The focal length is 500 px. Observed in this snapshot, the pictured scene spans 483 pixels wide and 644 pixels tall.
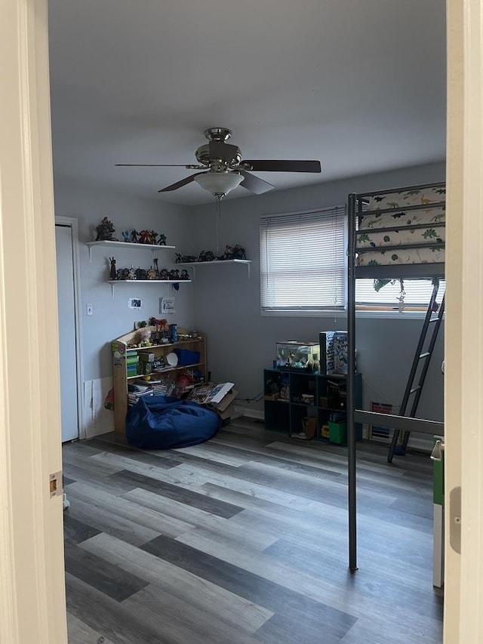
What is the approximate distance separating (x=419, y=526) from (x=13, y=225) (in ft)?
9.76

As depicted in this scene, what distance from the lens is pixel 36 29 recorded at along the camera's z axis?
3.35 ft

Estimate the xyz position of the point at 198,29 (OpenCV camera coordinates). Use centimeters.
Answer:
(-18, -123, 211)

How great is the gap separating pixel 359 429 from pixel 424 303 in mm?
1381

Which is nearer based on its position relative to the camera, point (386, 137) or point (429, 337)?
point (386, 137)

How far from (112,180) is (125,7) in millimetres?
2947

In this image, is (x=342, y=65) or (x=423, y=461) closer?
(x=342, y=65)

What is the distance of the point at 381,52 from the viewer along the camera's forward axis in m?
2.33

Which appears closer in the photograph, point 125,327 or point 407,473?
point 407,473

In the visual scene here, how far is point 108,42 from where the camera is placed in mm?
2219

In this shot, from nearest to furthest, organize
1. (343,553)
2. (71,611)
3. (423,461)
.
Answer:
(71,611), (343,553), (423,461)

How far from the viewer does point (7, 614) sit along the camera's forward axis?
1052 mm

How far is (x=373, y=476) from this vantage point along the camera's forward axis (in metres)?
3.95

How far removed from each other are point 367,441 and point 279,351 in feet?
4.07

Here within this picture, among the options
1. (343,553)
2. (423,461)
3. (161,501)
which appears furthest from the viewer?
(423,461)

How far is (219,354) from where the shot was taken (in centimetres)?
607

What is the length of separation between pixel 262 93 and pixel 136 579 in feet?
8.73

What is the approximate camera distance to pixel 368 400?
4898 millimetres

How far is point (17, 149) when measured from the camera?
3.32 feet

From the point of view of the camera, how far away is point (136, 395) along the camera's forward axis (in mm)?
5148

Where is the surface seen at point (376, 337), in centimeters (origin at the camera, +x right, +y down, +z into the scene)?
(129, 14, 480)

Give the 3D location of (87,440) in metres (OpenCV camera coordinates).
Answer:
(-1.54, 1.18, 5.02)

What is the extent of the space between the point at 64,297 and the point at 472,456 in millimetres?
4719
